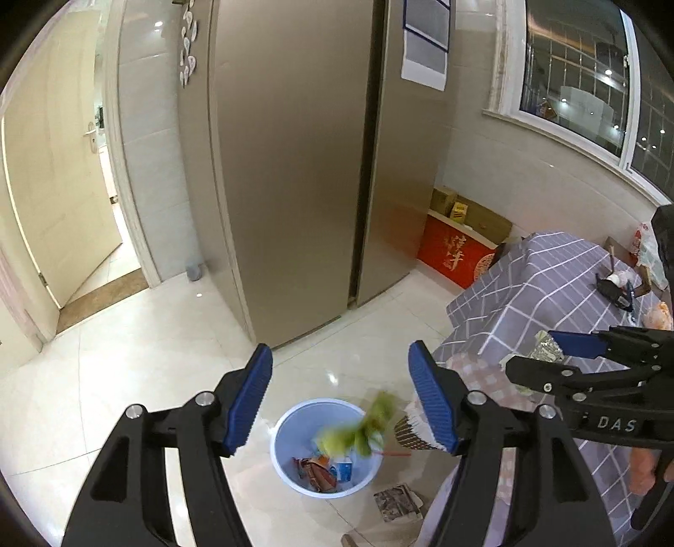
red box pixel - (455, 253)
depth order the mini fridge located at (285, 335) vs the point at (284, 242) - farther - mini fridge not found
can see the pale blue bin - yes
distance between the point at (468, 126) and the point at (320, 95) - 1.036 m
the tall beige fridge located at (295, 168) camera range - 0.597 m
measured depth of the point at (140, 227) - 0.970 m
